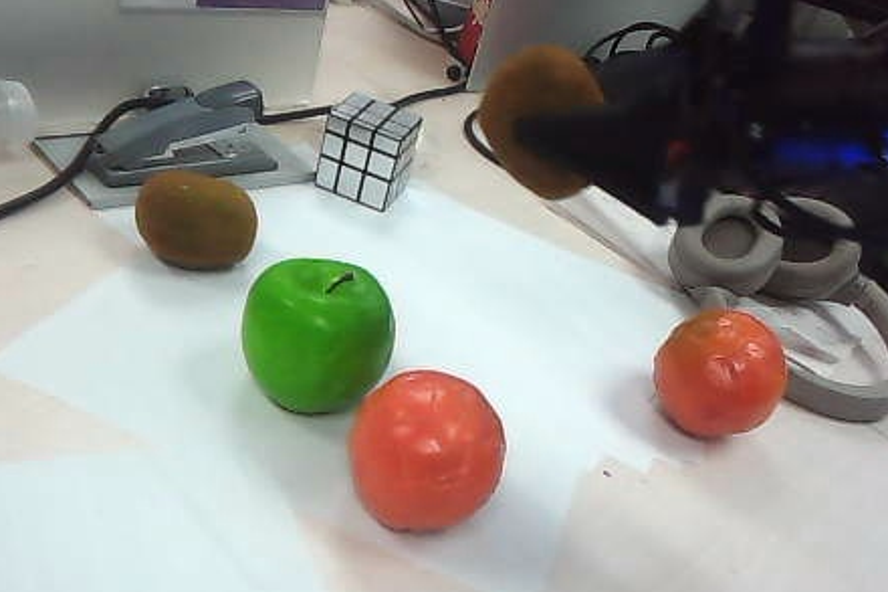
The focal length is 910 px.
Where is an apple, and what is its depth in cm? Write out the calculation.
Location: (317, 332)
Endpoints: (318, 259), (318, 413)
Size in pixels = 413 - 259 = 154 px
True size ≈ 8.0 cm
Depth = focal length × true size / size in pixels = 910 × 8.0 / 154 = 47.3 cm
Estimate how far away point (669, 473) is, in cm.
53.8
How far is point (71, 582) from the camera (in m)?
0.376
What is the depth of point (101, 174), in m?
0.607
